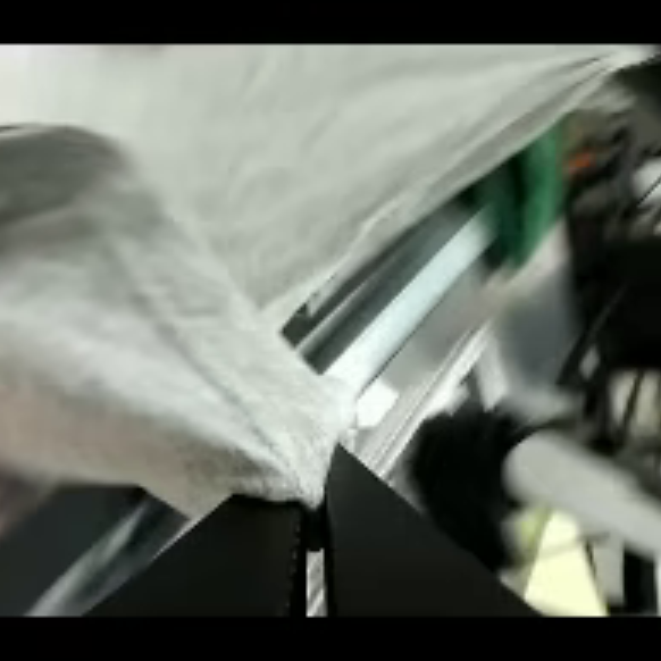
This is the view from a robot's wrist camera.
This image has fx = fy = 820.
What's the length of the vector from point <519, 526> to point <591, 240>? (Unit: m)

~1.344 metres

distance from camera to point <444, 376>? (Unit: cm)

Depth: 81.7 centimetres.

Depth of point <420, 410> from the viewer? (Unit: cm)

Approximately 76.5 centimetres.

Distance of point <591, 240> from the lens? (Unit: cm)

Maybe 190.9 centimetres.

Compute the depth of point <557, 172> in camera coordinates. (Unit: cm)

That's 101.4 centimetres.

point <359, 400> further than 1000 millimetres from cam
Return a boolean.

False

